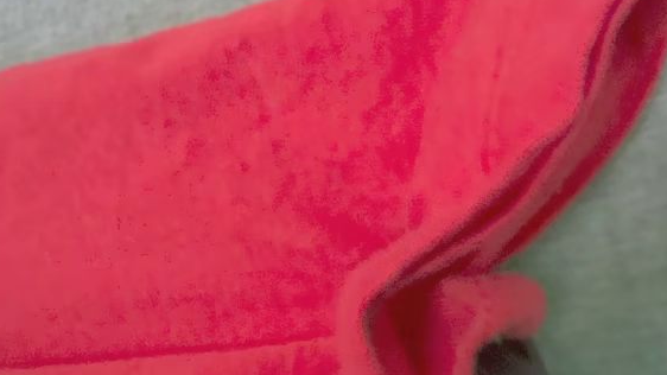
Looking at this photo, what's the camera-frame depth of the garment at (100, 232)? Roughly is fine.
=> 0.12 metres
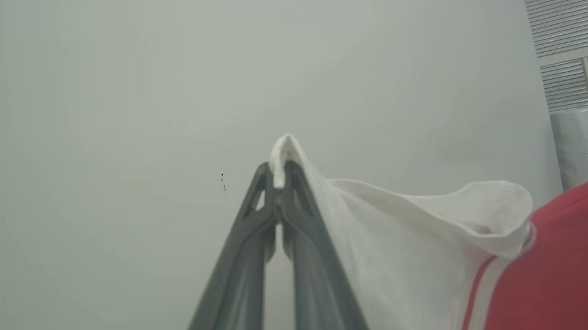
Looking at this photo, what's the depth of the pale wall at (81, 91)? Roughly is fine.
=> 0.56 metres
